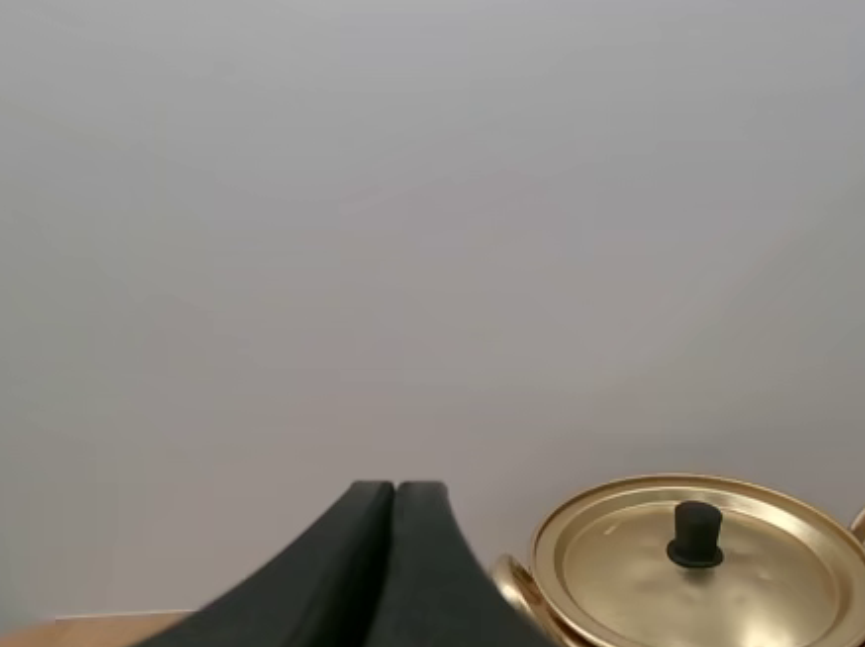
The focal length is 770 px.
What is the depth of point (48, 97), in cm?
44.1
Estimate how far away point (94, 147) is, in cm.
44.9
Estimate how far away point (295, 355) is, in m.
0.482
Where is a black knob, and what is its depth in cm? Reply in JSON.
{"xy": [697, 521], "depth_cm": 36.9}
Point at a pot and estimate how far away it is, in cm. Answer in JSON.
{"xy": [715, 592], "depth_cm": 35.4}
